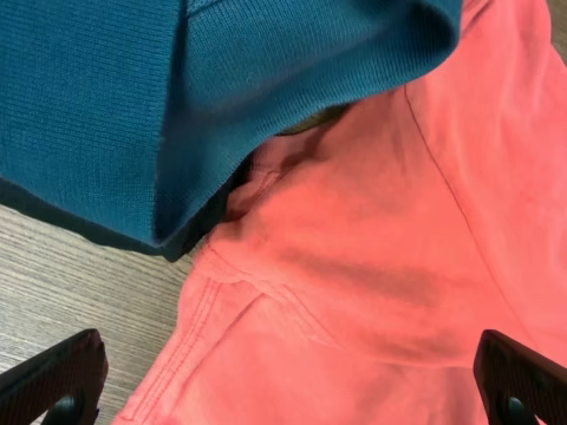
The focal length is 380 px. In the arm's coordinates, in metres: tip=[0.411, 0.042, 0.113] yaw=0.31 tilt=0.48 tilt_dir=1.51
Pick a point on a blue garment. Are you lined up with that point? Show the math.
Blue garment: pixel (110, 100)
Spot straight below the gripper: (251, 270)
Offset right in the picture: about -0.049 m
Offset up in the picture: about 0.065 m
Picture right, in the arm's axes = (cos(yaw), sin(yaw)) = (cos(0.31), sin(0.31)) = (0.952, 0.305)
Picture up, in the arm's axes = (-sin(yaw), cos(yaw)) = (-0.305, 0.952)
Move = offset right * picture right + offset up * picture up = -0.049 * (0.952, 0.305) + 0.065 * (-0.305, 0.952) = (-0.066, 0.047) m
Goal = tip + move = (0.411, 0.042) + (-0.066, 0.047) = (0.345, 0.089) m
Length of the move = sqrt((-0.066)^2 + 0.047^2) = 0.081 m
Lined up (within 0.02 m)? 0.081 >= 0.02, so no
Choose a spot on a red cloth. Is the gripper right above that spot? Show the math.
Red cloth: pixel (436, 220)
Spot straight below the gripper: (251, 270)
Offset right in the picture: about 0.114 m
Offset up in the picture: about 0.029 m
Picture right, in the arm's axes = (cos(yaw), sin(yaw)) = (cos(0.31), sin(0.31)) = (0.952, 0.305)
Picture up, in the arm's axes = (-sin(yaw), cos(yaw)) = (-0.305, 0.952)
Move = offset right * picture right + offset up * picture up = 0.114 * (0.952, 0.305) + 0.029 * (-0.305, 0.952) = (0.100, 0.062) m
Goal = tip + move = (0.411, 0.042) + (0.100, 0.062) = (0.511, 0.104) m
Length of the move = sqrt(0.100^2 + 0.062^2) = 0.118 m
Lined up (within 0.02 m)? 0.118 >= 0.02, so no
